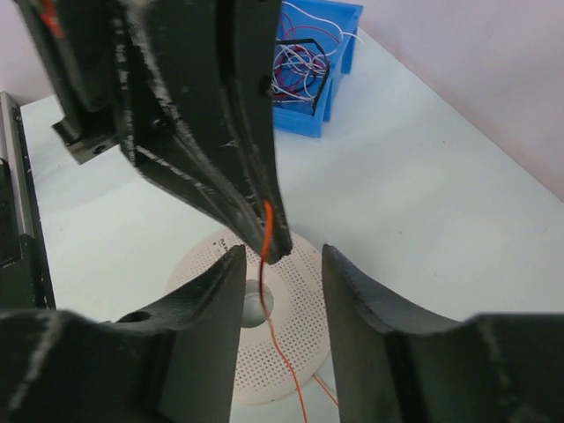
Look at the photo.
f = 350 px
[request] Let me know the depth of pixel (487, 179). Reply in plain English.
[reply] From the lens, pixel (487, 179) is about 52.8 centimeters away.
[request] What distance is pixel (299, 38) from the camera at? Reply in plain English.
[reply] From the viewpoint of this photo, pixel (299, 38) is 65.6 centimeters away.
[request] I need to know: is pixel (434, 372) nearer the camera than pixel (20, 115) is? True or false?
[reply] true
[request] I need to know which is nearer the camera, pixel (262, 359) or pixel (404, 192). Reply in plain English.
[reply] Between pixel (262, 359) and pixel (404, 192), the one that comes first in depth is pixel (262, 359).
